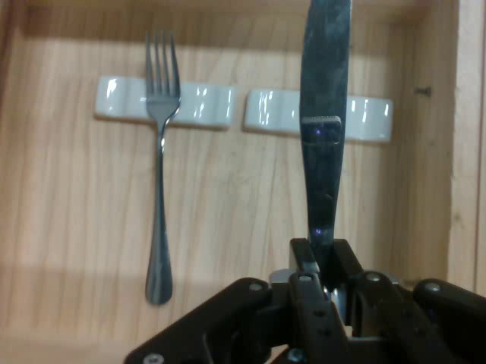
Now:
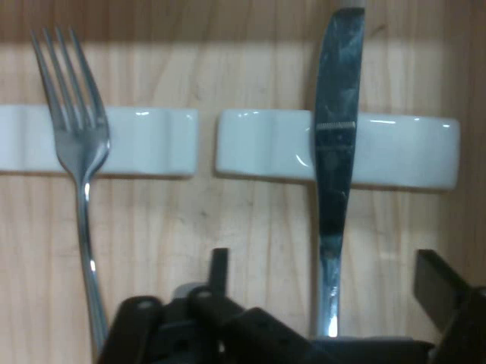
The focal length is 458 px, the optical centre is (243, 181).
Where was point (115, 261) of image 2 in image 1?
[173, 180]
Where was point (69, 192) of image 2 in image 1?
[148, 135]
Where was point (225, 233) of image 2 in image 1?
[245, 167]
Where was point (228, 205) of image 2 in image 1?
[249, 148]
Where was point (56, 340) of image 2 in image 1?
[129, 229]
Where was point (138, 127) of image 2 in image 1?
[197, 96]
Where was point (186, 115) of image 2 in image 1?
[228, 90]
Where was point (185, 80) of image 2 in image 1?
[228, 70]
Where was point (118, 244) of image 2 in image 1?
[177, 169]
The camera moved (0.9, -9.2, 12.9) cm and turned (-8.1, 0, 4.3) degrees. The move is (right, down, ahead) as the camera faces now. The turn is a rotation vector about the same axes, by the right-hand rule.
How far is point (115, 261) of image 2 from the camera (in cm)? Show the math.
Match in image 1: (173, 180)
Lens distortion: small
With the camera's turn undone = (173, 180) rotated by (8.1, 0, -4.3) degrees = (170, 120)
Disparity in y = 120 - 261 = -141 px
Pixels from centre = 120 - 181 = -61 px
Depth = (focal length * move down - pixels from centre * move ahead) / disparity = (458 * (-9.2) - (-61) * 12.9) / (-141) = (-4213.6 - (-786.9)) / (-141) = -3426.7 / (-141) = 24.3 cm
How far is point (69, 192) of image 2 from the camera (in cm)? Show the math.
Match in image 1: (148, 135)
Lens distortion: small
With the camera's turn undone = (148, 135) rotated by (8.1, 0, -4.3) degrees = (140, 76)
Disparity in y = 76 - 192 = -116 px
Pixels from centre = 76 - 181 = -105 px
Depth = (focal length * move down - pixels from centre * move ahead) / disparity = (458 * (-9.2) - (-105) * 12.9) / (-116) = (-4213.6 - (-1354.5)) / (-116) = -2859.1 / (-116) = 24.6 cm
